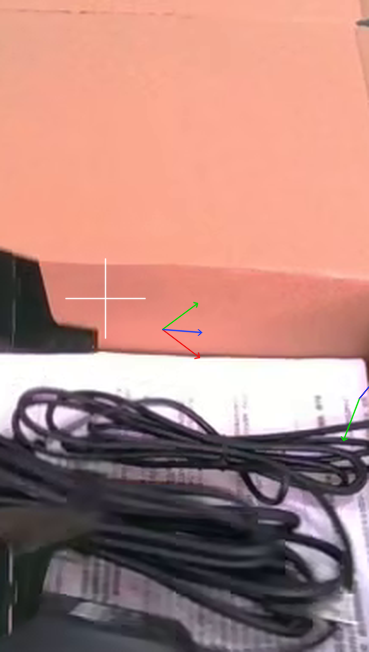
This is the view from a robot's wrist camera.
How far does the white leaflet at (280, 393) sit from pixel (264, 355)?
It comes to 2.0 cm.
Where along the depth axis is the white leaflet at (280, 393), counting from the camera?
About 30.2 cm.
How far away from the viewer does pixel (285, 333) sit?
Roughly 30.7 cm.
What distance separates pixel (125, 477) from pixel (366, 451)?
Close to 8.6 cm.
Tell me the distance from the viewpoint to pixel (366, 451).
The camera is 27.2 cm from pixel (366, 451).
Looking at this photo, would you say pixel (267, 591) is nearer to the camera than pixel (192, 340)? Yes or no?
yes
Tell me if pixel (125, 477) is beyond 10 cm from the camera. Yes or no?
yes
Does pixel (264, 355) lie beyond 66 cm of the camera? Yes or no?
no
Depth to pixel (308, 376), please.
It's about 30.8 cm away.
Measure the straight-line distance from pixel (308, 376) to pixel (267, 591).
Roughly 10.0 cm.
